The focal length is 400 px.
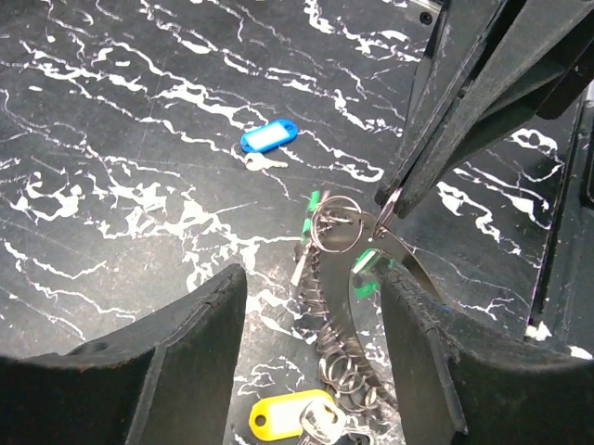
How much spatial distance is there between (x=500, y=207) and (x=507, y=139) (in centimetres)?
7.6

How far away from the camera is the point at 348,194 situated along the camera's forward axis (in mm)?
305

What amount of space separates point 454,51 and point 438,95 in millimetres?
13

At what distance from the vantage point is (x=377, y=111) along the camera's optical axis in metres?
0.349

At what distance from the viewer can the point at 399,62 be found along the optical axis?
38.3 centimetres

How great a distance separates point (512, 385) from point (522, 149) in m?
0.352

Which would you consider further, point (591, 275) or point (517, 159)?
point (517, 159)

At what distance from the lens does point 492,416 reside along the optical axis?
5.4 centimetres

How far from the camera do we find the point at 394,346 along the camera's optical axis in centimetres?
12.1

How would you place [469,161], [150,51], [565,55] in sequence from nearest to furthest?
[565,55] → [469,161] → [150,51]

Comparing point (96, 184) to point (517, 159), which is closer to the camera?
point (96, 184)

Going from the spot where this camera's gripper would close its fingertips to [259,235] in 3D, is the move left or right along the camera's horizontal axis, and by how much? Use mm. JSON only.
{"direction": "left", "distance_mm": 31}

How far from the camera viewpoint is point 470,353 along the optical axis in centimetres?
6.7

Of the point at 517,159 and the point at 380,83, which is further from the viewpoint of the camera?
the point at 380,83

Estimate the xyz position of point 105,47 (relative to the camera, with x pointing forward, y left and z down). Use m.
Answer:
(0.356, 0.166, -0.152)

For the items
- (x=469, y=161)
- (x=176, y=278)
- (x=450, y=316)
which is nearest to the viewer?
(x=450, y=316)

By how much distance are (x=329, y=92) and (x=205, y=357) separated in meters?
0.301

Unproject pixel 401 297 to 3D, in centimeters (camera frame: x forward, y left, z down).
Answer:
(11.1, -2.9, 2.1)

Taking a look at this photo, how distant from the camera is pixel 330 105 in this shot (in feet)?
1.138

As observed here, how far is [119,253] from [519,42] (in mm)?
248

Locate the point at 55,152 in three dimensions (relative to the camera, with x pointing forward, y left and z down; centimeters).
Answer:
(30.0, 17.6, -5.1)

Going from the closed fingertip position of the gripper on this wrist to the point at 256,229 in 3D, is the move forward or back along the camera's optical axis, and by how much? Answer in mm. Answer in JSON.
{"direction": "forward", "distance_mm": 134}

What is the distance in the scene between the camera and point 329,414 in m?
0.228

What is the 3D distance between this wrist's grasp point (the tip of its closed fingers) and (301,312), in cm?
11.5

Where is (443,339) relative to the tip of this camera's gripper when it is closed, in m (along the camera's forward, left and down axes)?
(-0.071, -0.023, 0.004)

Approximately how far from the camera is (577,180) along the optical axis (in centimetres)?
33.4

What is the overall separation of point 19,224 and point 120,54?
172 millimetres
